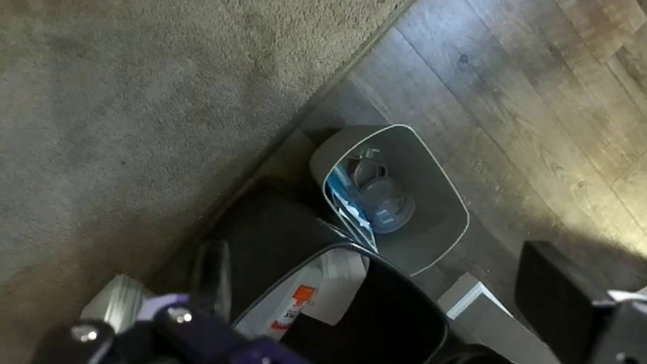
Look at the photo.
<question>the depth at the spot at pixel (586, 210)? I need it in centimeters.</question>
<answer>150.7 centimeters.</answer>
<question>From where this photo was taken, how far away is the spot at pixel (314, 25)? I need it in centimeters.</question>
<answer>117.6 centimeters.</answer>
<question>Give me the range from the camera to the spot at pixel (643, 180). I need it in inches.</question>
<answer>60.3 inches.</answer>
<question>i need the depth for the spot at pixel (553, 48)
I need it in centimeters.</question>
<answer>136.4 centimeters.</answer>
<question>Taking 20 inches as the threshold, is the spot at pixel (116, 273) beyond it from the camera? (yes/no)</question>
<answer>Yes.</answer>
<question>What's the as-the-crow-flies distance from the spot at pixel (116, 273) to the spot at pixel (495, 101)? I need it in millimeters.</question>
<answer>985 millimeters.</answer>
